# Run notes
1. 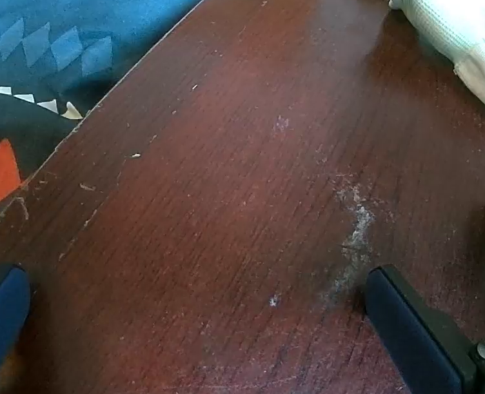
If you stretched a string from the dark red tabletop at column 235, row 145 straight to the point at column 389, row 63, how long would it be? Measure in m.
0.091
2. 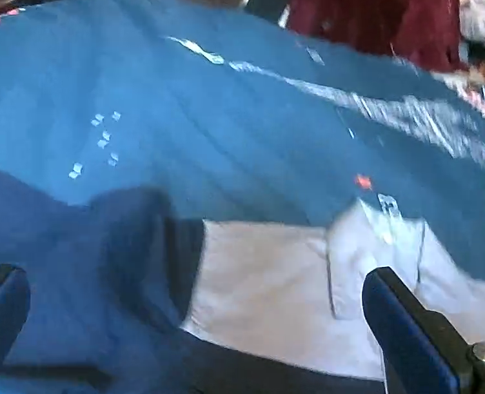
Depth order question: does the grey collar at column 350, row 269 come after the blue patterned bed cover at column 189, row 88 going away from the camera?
no
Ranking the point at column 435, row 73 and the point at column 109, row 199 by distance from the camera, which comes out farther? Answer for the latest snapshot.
point at column 435, row 73
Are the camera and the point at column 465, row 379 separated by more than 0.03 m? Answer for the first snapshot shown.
yes
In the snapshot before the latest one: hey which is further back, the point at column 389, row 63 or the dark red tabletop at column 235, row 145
point at column 389, row 63
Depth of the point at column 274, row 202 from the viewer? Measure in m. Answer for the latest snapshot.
0.451
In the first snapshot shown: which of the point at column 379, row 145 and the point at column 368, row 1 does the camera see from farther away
point at column 368, row 1
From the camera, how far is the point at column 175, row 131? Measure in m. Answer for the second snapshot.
0.491
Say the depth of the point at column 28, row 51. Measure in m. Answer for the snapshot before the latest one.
0.168
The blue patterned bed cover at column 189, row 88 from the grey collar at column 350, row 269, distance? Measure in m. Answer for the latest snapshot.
0.371
